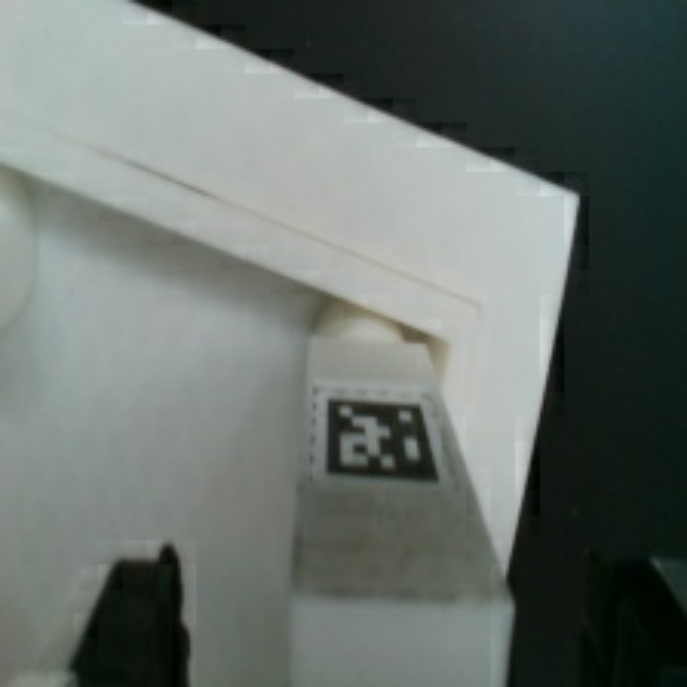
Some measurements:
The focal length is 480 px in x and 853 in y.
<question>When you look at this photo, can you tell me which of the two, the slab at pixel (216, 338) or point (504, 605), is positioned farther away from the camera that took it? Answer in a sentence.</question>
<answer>Of the slab at pixel (216, 338) and point (504, 605), the one with the larger depth is the slab at pixel (216, 338).</answer>
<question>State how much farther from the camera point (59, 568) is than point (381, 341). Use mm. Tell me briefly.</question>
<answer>Measured from the camera, point (59, 568) sits behind point (381, 341) by 34mm.</answer>
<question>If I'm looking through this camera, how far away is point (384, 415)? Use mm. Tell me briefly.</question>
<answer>Point (384, 415) appears at a camera distance of 101mm.</answer>
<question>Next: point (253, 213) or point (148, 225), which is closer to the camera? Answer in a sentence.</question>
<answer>Point (253, 213) and point (148, 225) differ in depth, and the closer of them is point (253, 213).</answer>
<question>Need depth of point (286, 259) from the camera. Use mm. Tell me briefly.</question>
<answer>The depth of point (286, 259) is 123mm.</answer>
